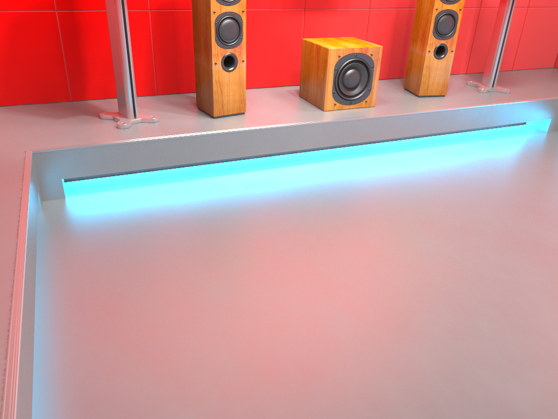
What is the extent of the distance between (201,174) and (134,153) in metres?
0.39

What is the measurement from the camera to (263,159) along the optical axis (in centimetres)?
284

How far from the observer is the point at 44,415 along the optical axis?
4.09 ft

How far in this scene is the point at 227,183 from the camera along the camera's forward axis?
2525 millimetres

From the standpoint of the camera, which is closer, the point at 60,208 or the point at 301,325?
the point at 301,325

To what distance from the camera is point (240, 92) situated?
8.82 ft

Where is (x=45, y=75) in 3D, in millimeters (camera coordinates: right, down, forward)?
(-1329, -765, 2751)

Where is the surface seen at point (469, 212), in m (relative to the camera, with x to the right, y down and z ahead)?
(0.92, 0.01, 2.33)

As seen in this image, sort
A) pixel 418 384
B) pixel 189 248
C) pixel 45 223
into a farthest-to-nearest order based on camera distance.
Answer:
pixel 45 223
pixel 189 248
pixel 418 384

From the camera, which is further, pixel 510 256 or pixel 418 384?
pixel 510 256

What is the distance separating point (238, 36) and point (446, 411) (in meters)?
2.03

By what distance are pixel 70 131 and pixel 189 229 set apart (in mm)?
874

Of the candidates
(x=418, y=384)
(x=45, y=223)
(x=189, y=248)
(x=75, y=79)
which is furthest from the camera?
(x=75, y=79)

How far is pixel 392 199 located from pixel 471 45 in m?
2.12

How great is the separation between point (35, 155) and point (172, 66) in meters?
1.14

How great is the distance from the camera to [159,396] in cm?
131

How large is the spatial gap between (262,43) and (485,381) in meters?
2.48

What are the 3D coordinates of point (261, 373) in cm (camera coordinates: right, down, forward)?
(-5, 47, 140)

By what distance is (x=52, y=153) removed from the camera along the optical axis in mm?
2197

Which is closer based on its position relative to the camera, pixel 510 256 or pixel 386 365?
pixel 386 365

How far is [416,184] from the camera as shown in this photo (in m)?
2.60

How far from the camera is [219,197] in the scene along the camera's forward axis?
7.80ft

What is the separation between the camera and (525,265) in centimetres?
194
